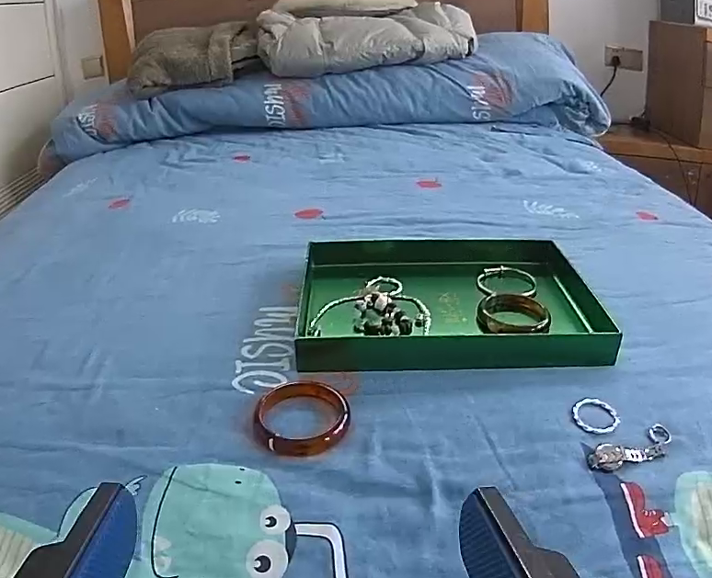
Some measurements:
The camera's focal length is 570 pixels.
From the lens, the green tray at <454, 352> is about 49 centimetres away.
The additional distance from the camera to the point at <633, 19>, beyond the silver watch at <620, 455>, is 144 centimetres.
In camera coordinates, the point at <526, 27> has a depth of 179 centimetres.
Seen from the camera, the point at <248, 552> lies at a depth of 33 centimetres.
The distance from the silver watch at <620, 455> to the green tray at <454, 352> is 17 centimetres.
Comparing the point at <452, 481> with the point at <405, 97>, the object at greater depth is the point at <405, 97>.
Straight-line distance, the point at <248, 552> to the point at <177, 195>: 80 centimetres.
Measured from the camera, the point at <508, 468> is 39 centimetres away.
